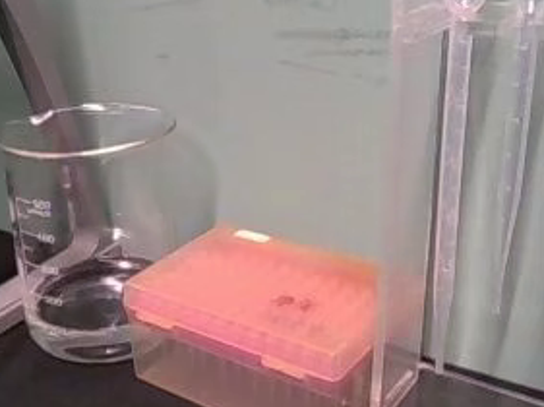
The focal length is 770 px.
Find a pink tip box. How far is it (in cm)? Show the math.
Pixel: (250, 324)
Opposite edges: (124, 299), (368, 366)
Span in pixels = √((368 - 124)² + (366 - 299)²) = 253 px
Physical span ≈ 11.7 cm
Distance = focal length × physical span / span in pixels = 770 × 11.7 / 253 = 35.6 cm
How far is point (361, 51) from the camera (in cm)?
35.3
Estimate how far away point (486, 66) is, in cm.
30.9
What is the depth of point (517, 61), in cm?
29.8
